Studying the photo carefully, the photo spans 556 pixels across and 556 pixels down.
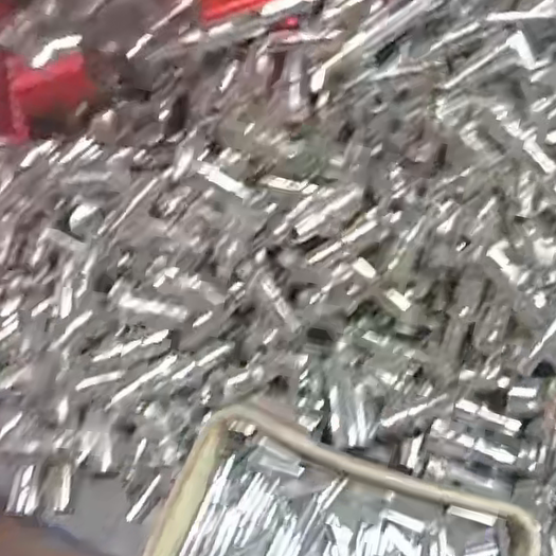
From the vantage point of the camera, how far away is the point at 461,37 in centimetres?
38.5

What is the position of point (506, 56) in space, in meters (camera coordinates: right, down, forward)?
(0.133, -0.127, 0.388)

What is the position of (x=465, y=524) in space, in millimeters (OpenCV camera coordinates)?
(112, 147, 379)

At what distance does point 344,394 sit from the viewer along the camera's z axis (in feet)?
1.313

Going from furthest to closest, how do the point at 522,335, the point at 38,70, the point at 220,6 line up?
1. the point at 38,70
2. the point at 220,6
3. the point at 522,335

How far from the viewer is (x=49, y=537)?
419 millimetres

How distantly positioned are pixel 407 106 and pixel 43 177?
23.7 centimetres

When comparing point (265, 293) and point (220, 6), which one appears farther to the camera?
point (220, 6)

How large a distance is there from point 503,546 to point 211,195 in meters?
0.268

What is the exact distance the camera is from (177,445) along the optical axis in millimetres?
394

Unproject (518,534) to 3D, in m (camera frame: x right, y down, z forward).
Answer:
(0.139, 0.148, 0.364)

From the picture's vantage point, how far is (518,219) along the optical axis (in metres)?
0.359

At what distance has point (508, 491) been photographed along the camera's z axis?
378 mm

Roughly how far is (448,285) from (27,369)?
0.268 metres

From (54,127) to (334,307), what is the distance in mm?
263

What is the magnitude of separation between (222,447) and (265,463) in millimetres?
29

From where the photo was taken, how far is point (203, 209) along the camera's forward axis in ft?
1.348

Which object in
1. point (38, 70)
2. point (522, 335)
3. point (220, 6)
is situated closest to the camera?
point (522, 335)

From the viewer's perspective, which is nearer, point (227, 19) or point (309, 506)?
point (309, 506)

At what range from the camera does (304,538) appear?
39.2 cm

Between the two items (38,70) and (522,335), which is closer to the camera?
(522,335)

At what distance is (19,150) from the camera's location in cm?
50.3
